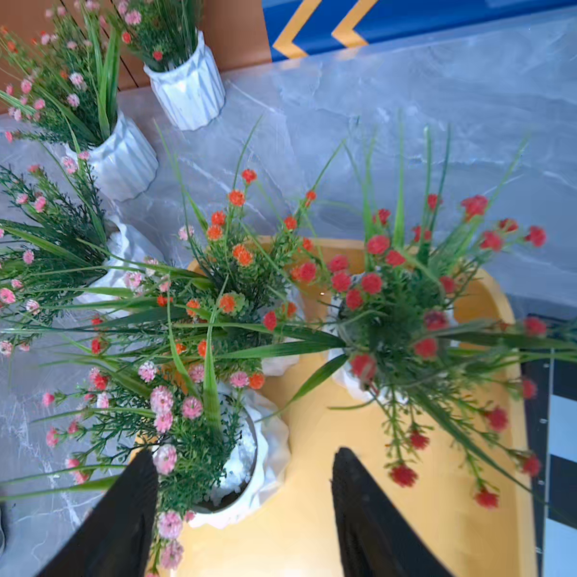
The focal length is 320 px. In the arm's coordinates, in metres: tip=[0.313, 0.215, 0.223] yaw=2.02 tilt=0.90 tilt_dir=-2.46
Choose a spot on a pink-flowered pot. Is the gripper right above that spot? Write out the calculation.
Pink-flowered pot: pixel (274, 445)
Spot straight below the gripper: (313, 444)
Error right in the image ≈ -0.023 m
Error up in the image ≈ 0.000 m
Image right, in the arm's axes = (cos(yaw), sin(yaw)) = (cos(2.02), sin(2.02)) = (-0.434, 0.901)
Image up, in the arm's axes = (-sin(yaw), cos(yaw)) = (-0.901, -0.434)
Move = error right × image right + error up × image up = -0.023 × (-0.434, 0.901) + 0.000 × (-0.901, -0.434) = (0.010, -0.021) m
New position = tip + move = (0.313, 0.215) + (0.010, -0.021) = (0.323, 0.194) m
Distance to move = √(0.010² + (-0.021)²) = 0.023 m
Lined up (within 0.02 m)? 0.023 ≥ 0.02, so no
